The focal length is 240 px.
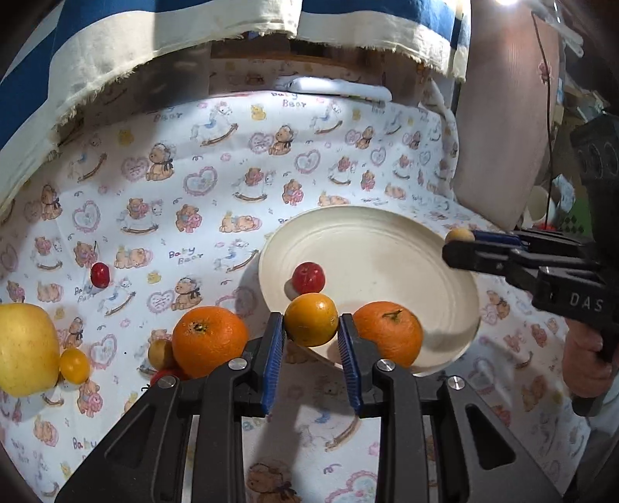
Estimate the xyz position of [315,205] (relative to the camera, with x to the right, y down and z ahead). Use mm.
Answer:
(9, -70, 309)

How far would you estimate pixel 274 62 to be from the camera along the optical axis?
276mm

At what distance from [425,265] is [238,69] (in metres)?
0.360

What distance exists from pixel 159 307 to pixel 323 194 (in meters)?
0.244

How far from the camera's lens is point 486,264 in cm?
10.3

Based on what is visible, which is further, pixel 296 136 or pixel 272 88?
pixel 272 88

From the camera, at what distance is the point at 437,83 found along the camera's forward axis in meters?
0.321

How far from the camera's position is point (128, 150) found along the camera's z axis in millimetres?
152

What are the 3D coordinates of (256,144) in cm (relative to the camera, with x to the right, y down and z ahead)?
(-5.4, -11.9, 22.3)

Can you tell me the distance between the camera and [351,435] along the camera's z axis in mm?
113

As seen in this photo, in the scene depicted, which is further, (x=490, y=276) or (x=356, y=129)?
(x=356, y=129)

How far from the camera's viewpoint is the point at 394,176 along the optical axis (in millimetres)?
367

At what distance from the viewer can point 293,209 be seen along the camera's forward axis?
294 mm

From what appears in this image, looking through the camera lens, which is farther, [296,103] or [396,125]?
[396,125]

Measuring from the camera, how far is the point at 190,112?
0.171 m

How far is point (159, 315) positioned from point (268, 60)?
0.376 m

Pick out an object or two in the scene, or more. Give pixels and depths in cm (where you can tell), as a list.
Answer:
- cloth (194,217): 23.7 cm
- apple (25,348)
- yellow-orange citrus (312,324): 10.8 cm

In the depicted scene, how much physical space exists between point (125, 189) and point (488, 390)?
0.363 metres
